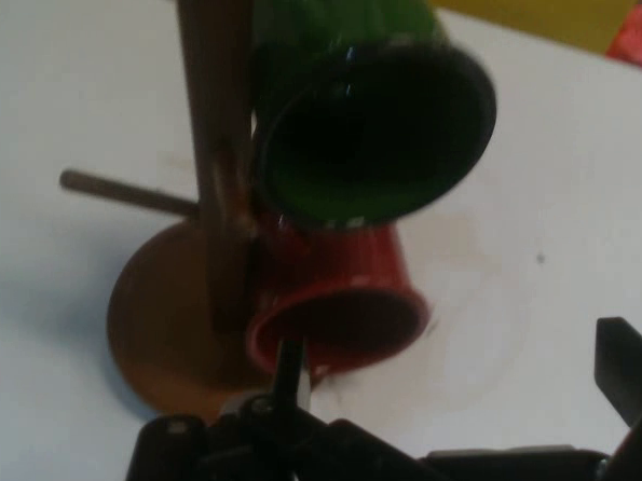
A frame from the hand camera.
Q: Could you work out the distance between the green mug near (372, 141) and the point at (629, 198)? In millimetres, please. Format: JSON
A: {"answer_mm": 319}
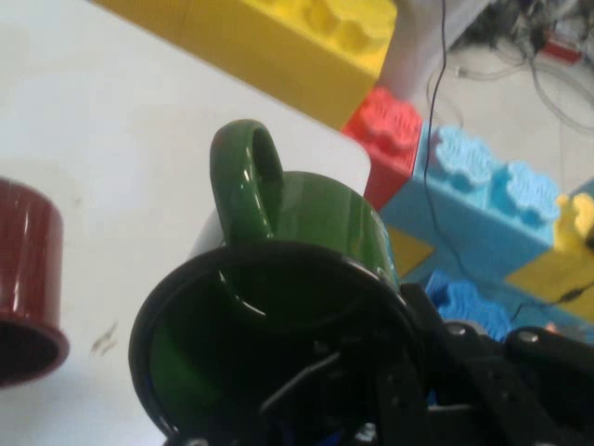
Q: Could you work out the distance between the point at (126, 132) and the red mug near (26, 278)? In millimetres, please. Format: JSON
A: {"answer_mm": 236}
